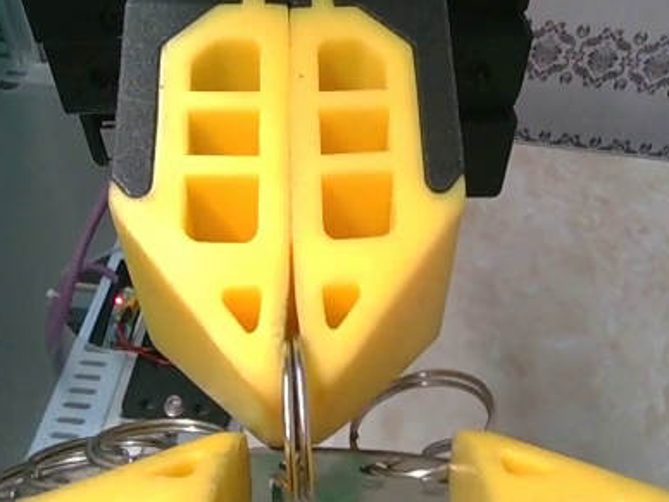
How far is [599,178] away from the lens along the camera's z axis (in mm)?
663

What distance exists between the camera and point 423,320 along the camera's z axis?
104 millimetres

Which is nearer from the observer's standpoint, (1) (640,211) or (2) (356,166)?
(2) (356,166)

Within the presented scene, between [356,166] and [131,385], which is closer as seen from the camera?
[356,166]

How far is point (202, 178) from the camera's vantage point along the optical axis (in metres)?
0.10

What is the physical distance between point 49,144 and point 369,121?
1.953ft

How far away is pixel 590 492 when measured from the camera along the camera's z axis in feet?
0.24

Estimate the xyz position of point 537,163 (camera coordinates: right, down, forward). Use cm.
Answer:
(20.3, -8.8, 67.2)

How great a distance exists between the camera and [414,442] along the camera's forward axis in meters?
0.46

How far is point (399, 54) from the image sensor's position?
0.342ft

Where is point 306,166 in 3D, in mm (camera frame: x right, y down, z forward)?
(-4, -12, 96)

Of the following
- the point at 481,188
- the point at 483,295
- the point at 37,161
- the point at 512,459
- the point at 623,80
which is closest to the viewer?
the point at 512,459

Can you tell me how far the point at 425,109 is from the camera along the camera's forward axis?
0.10m

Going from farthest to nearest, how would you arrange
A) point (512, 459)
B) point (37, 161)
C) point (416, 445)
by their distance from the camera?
point (37, 161)
point (416, 445)
point (512, 459)

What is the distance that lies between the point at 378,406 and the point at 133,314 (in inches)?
7.44

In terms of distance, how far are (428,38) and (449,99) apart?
12mm

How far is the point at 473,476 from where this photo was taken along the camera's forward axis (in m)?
0.08

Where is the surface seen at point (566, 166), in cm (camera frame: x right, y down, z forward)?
(23.3, -8.5, 67.2)

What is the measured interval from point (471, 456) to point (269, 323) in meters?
0.03

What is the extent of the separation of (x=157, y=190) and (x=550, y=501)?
0.06 metres

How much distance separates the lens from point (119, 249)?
0.55 meters

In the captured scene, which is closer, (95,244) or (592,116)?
(95,244)
